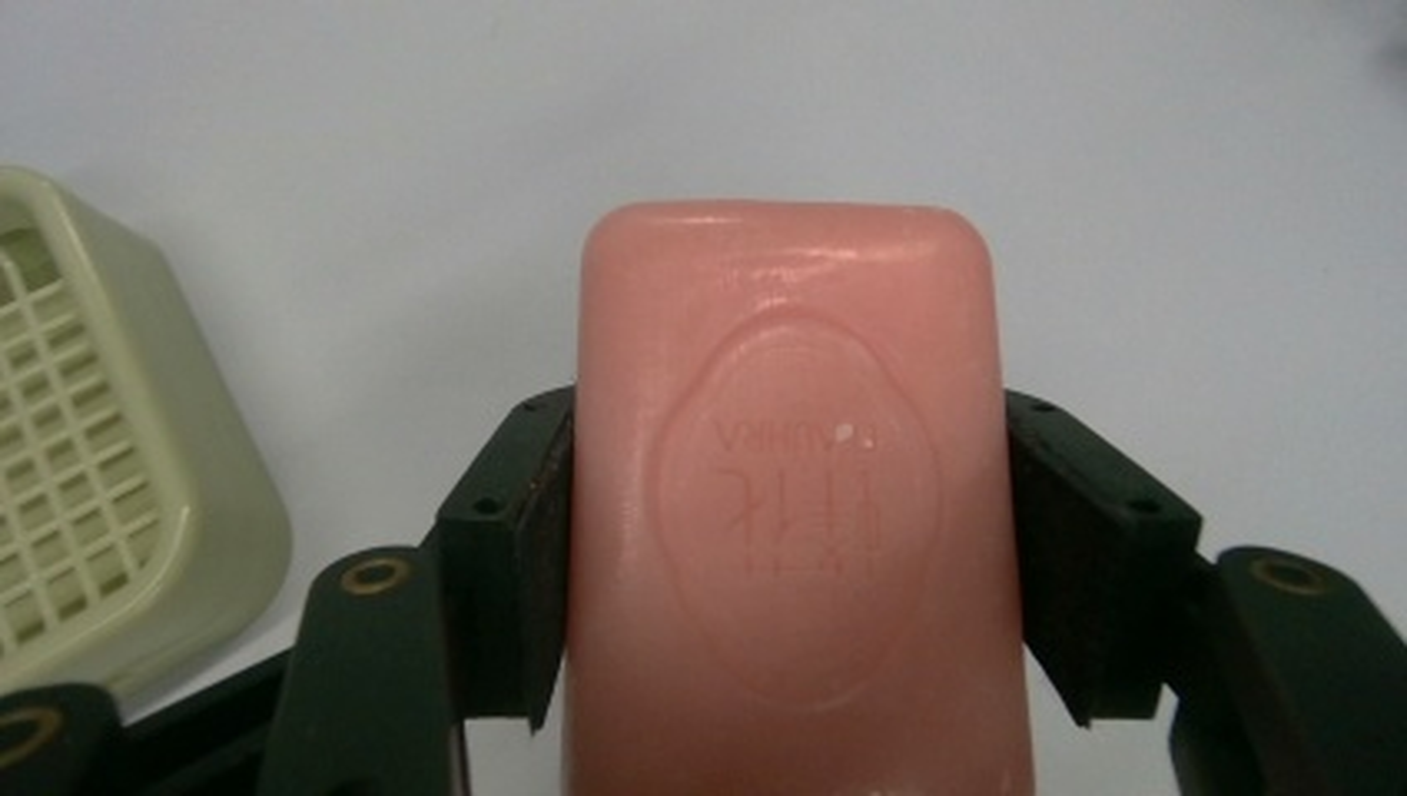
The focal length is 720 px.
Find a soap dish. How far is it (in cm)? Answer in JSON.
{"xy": [134, 429], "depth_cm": 14.9}
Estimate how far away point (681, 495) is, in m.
0.078
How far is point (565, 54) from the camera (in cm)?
22.4
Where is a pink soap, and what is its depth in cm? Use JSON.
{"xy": [794, 625], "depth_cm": 7.6}
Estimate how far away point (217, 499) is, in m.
0.151
